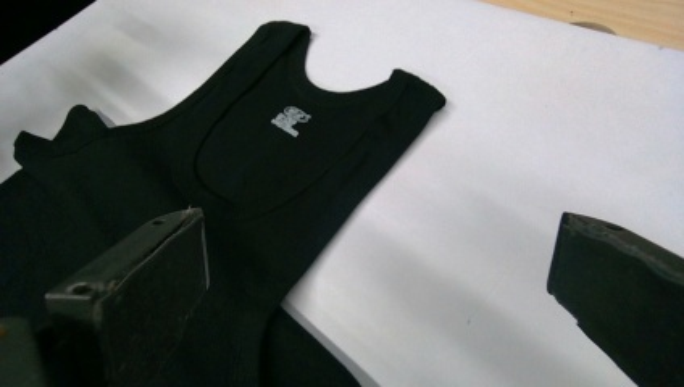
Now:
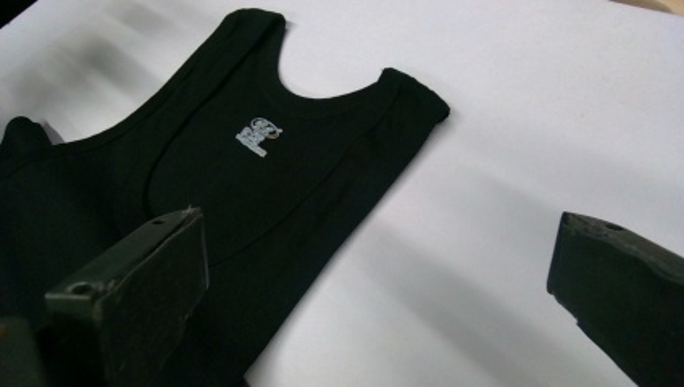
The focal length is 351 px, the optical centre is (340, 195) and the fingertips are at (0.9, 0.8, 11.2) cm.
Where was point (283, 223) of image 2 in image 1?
[314, 185]
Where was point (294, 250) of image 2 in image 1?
[323, 204]
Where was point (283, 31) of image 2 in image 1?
[308, 40]
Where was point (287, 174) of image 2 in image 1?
[316, 149]
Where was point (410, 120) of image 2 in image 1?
[414, 108]
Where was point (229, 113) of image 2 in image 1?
[265, 103]
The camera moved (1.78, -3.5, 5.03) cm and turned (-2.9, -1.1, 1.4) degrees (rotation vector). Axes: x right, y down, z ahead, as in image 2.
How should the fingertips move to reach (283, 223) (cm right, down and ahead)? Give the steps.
Match in image 1: (314, 185)
Lens distortion: small
Without the rotation = (314, 185) rotated by (2.9, 1.1, -1.4) degrees = (320, 168)
Parallax in y = 168 - 223 = -55 px
Pixels from centre = 168 - 195 = -27 px
Depth = (focal length * move down - pixels from centre * move ahead) / parallax = (351 * (-3.5) - (-27) * 5.03) / (-55) = (-1228.5 - (-135.81)) / (-55) = -1092.69 / (-55) = 19.9 cm
Right of the camera = (x - centre x) * depth / focal length = (283 - 340) * 19.9 / 351 = -3.2 cm
Down from the camera = (y - centre y) * depth / focal length = (223 - 195) * 19.9 / 351 = 1.6 cm
From the fingertips = (right, down, depth) - fingertips = (-3.2, 1.6, 19.9) - (0.9, 0.8, 11.2) = (-4.1, 0.8, 8.7) cm
Between the fingers? no
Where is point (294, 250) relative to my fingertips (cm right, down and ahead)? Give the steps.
Match in image 1: (323, 204)
Lens distortion: small
Without the rotation = (323, 204) rotated by (2.9, 1.1, -1.4) degrees = (330, 187)
Parallax in y = 187 - 250 = -63 px
Pixels from centre = 187 - 195 = -8 px
Depth = (focal length * move down - pixels from centre * move ahead) / parallax = (351 * (-3.5) - (-8) * 5.03) / (-63) = (-1228.5 - (-40.24)) / (-63) = -1188.26 / (-63) = 18.9 cm
Right of the camera = (x - centre x) * depth / focal length = (294 - 340) * 18.9 / 351 = -2.5 cm
Down from the camera = (y - centre y) * depth / focal length = (250 - 195) * 18.9 / 351 = 3.0 cm
From the fingertips = (right, down, depth) - fingertips = (-2.5, 3.0, 18.9) - (0.9, 0.8, 11.2) = (-3.4, 2.2, 7.7) cm
Between the fingers? no
